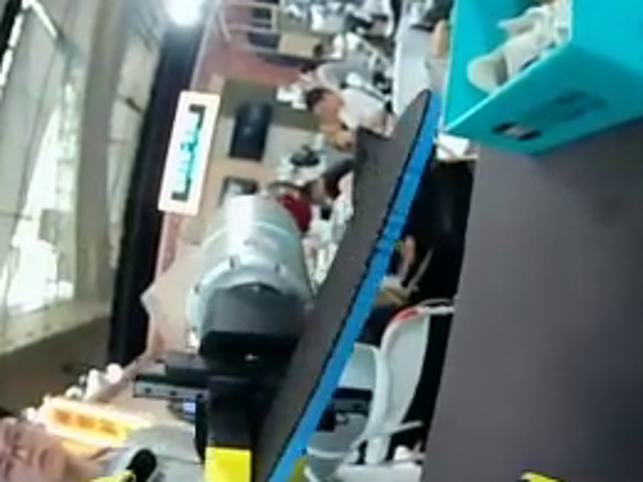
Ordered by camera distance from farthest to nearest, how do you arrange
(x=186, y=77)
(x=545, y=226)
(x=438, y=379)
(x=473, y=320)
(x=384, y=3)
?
(x=186, y=77)
(x=384, y=3)
(x=438, y=379)
(x=473, y=320)
(x=545, y=226)

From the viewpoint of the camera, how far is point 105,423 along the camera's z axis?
4.79 meters

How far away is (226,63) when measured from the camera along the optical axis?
266.28 inches

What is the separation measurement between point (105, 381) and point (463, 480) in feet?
21.74

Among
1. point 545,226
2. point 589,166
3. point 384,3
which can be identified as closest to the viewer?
point 589,166

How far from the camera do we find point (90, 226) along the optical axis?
6974mm

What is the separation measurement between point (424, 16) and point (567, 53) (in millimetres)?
4139

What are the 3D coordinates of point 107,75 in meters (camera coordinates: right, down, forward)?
(-2.826, -2.257, 6.296)

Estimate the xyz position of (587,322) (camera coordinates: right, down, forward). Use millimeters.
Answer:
(290, 84, 511)

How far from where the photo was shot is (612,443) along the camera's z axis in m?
0.42

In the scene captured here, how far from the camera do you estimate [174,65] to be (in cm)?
690.9

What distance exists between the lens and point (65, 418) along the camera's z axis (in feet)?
15.59

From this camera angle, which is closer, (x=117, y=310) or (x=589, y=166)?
(x=589, y=166)

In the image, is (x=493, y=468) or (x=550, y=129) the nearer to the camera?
(x=550, y=129)

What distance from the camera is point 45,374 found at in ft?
21.22

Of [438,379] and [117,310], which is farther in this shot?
[117,310]

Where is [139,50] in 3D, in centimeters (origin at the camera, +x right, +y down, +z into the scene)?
(-238.9, -256.5, 630.5)

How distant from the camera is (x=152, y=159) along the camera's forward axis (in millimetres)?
7113

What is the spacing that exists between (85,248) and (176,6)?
366.1cm

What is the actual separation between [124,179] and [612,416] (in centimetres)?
738.0

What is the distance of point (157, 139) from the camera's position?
23.211 ft

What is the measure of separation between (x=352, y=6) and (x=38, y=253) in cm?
513.8

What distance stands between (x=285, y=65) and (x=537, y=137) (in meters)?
6.62
